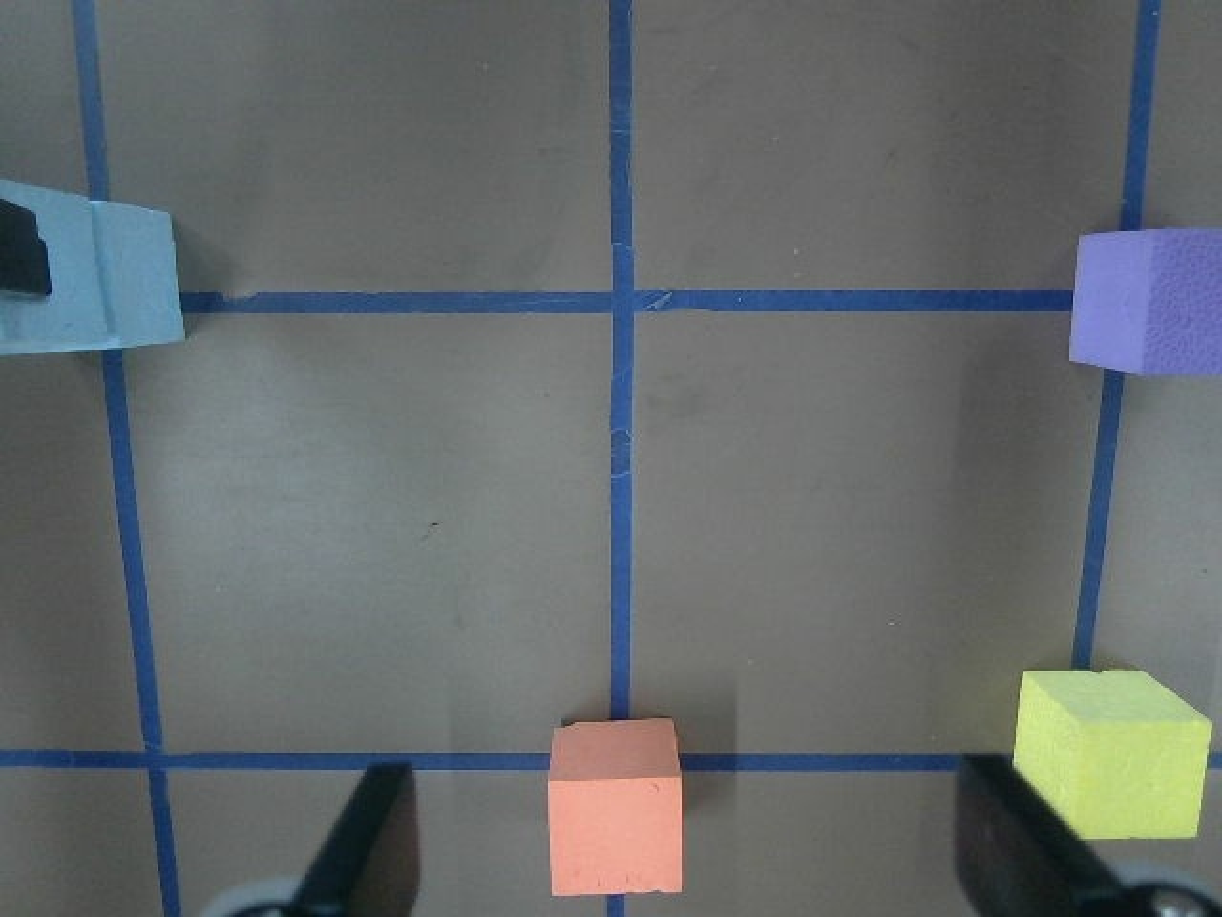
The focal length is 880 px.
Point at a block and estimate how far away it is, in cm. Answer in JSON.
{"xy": [613, 778], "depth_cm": 40.3}
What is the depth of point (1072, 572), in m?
0.45
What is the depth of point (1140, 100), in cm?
40.1
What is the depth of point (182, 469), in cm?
43.6
